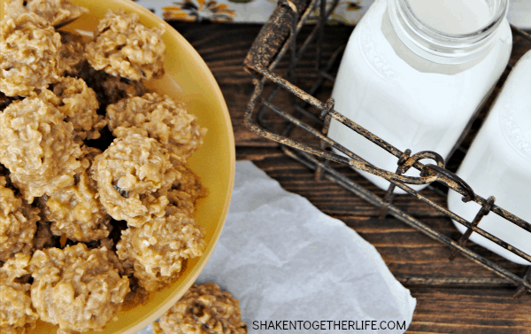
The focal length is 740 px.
Longest visible extent of the metal loop on basket at (x=452, y=178)? A rough figure will do.
Answer: 31 millimeters
From end to end, how long is the oatmeal cookie at (x=157, y=122)? A rough figure will do.
Answer: 55 millimeters
Let me know the depth of the oatmeal cookie at (x=157, y=122). A rough figure will do.
Answer: 402 millimeters
In the actual world, the oatmeal cookie at (x=157, y=122) is how far from the metal loop on basket at (x=452, y=178)? A rough figure will do.
Answer: 160 millimeters
